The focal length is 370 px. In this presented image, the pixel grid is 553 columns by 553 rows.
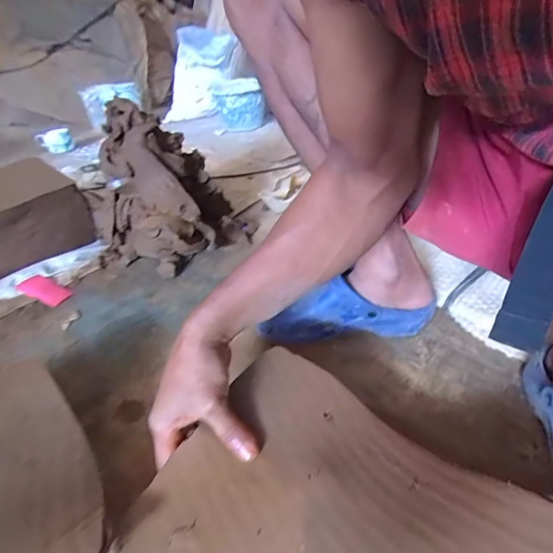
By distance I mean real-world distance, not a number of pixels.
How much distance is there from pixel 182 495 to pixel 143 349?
0.958ft

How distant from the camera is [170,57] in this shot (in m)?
2.186

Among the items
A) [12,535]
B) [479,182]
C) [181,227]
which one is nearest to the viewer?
[12,535]

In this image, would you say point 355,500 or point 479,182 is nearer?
point 355,500

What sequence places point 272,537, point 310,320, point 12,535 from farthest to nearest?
point 310,320
point 12,535
point 272,537

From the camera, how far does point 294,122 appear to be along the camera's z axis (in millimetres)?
423

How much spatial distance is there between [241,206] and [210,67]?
1.039m

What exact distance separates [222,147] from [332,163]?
1.143 metres

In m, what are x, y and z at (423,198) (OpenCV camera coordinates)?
(0.164, -0.086, 0.418)

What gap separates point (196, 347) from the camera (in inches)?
13.32

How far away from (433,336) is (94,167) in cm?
117.2

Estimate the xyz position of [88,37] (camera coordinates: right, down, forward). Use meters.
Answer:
(-0.922, -1.170, 1.935)

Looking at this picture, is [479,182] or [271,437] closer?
[271,437]

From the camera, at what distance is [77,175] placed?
1.209m

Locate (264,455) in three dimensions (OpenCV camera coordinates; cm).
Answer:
(-1.0, 16.1, 32.7)

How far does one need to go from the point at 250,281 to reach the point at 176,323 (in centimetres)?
30.1

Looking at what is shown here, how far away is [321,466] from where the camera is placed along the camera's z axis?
1.035 ft

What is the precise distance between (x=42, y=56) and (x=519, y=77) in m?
2.209

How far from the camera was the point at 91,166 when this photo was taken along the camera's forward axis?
4.125ft

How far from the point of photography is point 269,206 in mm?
890

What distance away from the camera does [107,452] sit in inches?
16.64

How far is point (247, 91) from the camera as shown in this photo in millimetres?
1433

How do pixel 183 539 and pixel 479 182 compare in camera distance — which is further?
pixel 479 182
